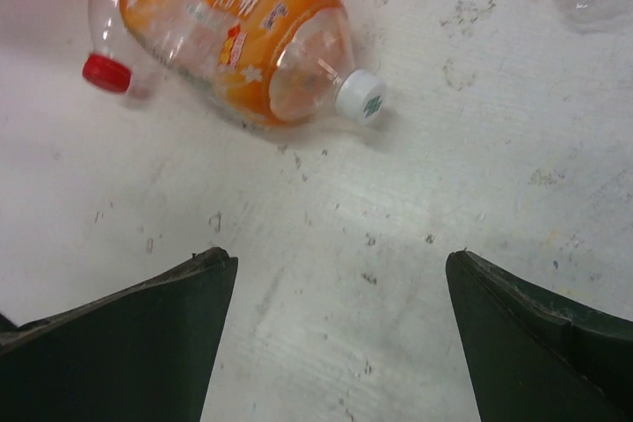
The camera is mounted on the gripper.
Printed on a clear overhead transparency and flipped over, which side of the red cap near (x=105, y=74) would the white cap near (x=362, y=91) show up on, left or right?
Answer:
Left.
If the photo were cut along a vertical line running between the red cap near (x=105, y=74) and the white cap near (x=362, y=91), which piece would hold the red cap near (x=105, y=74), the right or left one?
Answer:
Left.
